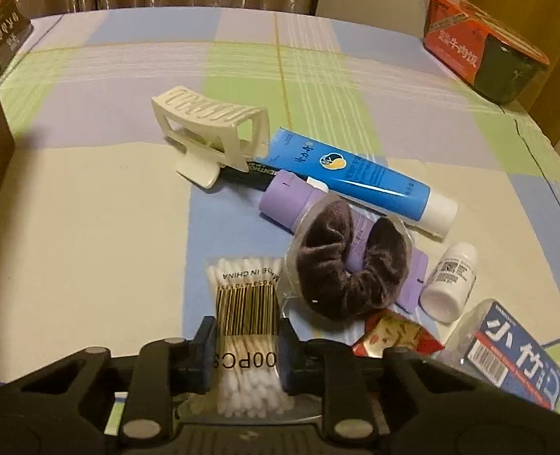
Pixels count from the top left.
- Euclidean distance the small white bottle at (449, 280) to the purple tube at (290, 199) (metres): 0.103
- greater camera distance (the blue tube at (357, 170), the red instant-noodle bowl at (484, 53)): red instant-noodle bowl
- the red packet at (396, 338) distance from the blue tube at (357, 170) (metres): 0.122
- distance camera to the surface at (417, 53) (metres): 0.437
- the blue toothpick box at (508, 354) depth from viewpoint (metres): 0.161
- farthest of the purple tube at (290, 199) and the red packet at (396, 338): purple tube
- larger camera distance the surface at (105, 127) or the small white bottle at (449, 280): surface at (105, 127)
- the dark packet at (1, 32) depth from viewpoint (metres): 0.268
